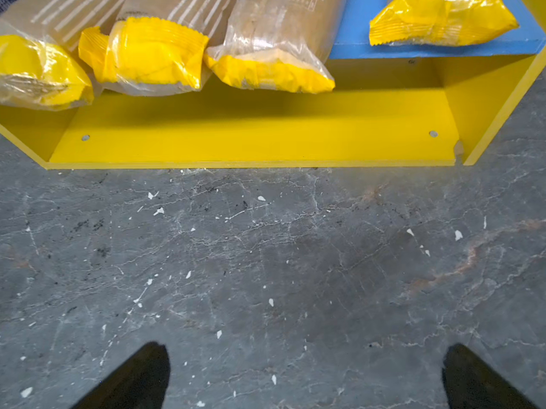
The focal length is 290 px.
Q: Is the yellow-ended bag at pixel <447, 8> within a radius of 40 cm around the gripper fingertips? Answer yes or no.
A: Yes
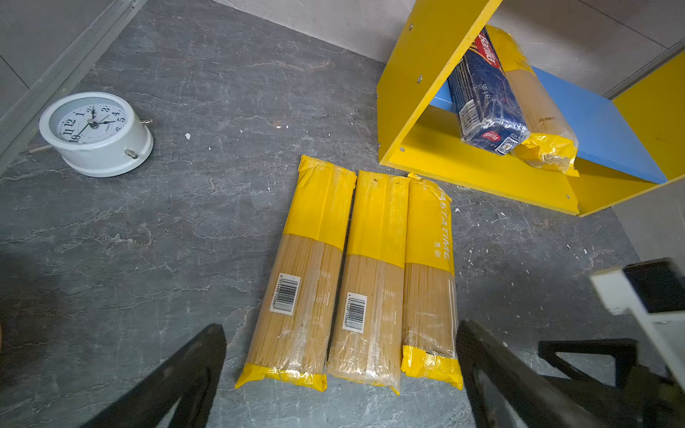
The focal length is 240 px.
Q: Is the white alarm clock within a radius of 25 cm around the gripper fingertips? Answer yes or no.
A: No
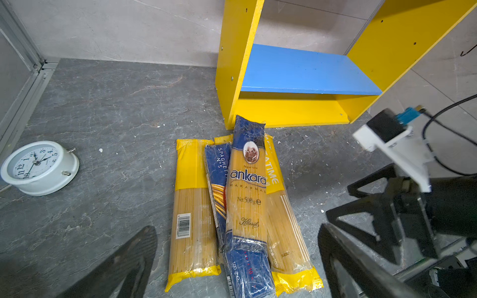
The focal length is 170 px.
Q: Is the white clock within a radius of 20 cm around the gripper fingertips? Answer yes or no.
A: No
